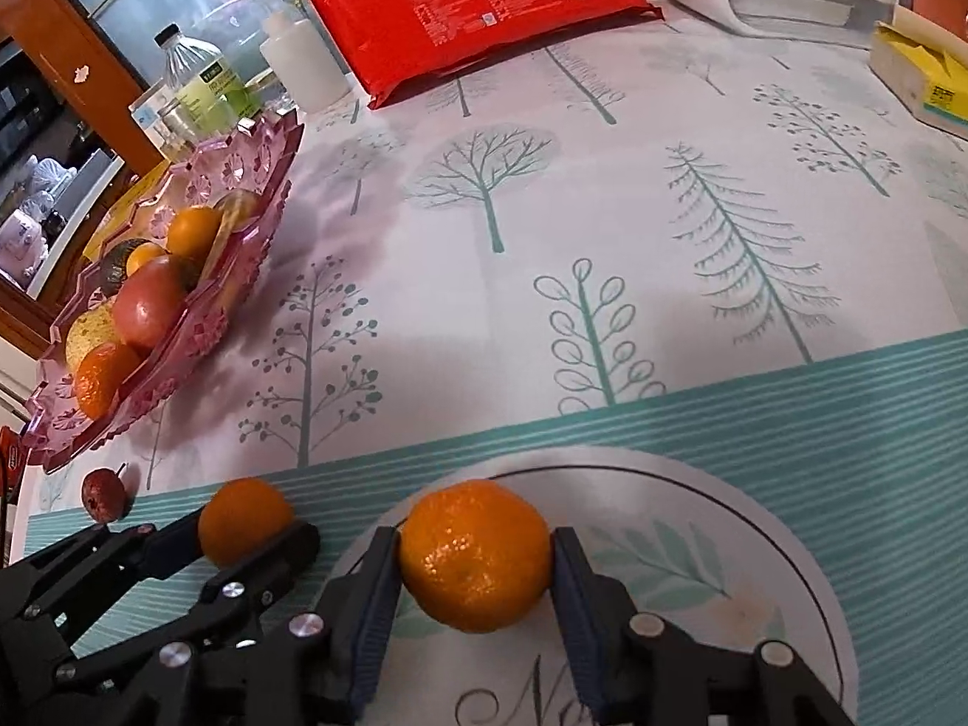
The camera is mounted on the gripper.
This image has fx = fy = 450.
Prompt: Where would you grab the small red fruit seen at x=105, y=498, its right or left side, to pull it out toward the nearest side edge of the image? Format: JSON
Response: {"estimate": "left"}

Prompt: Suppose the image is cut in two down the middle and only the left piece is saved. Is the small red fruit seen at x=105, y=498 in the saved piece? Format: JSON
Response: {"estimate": "yes"}

